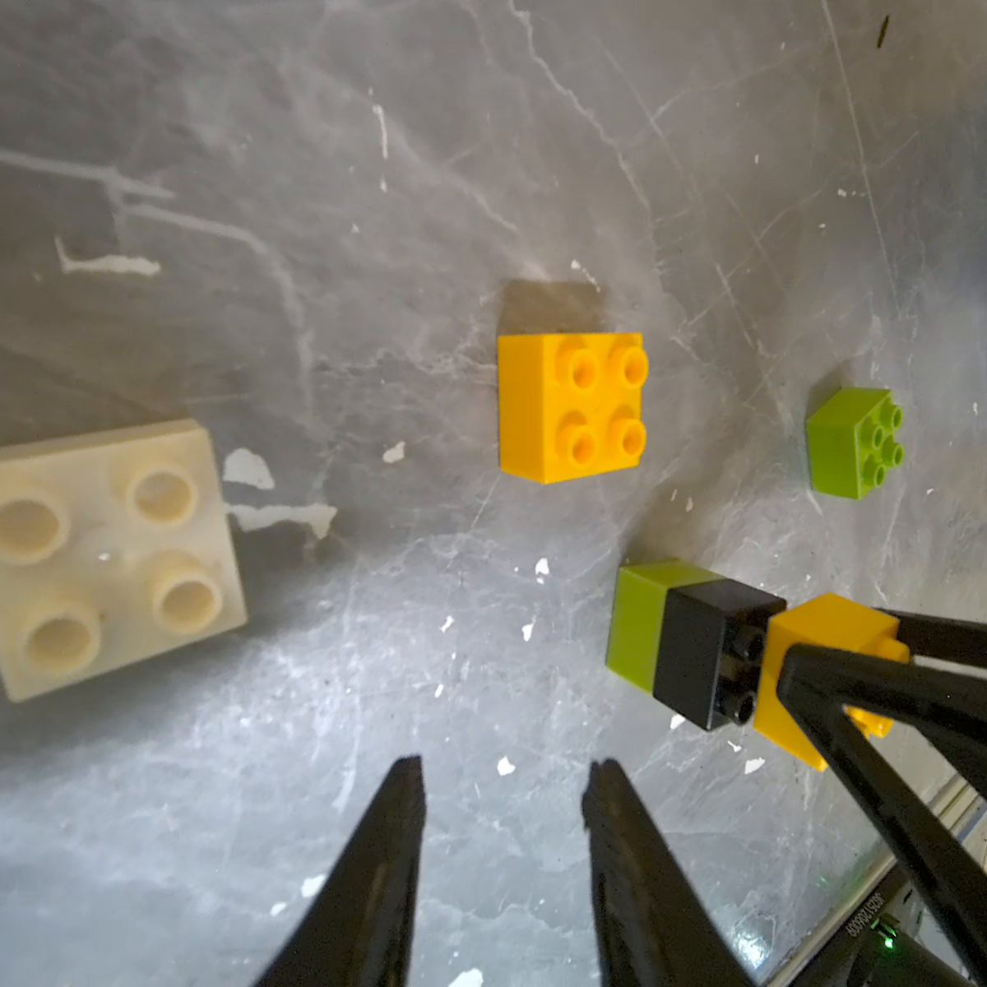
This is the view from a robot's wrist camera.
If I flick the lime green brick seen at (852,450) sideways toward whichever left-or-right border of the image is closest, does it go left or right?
right
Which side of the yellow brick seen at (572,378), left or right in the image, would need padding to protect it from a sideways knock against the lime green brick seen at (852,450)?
right
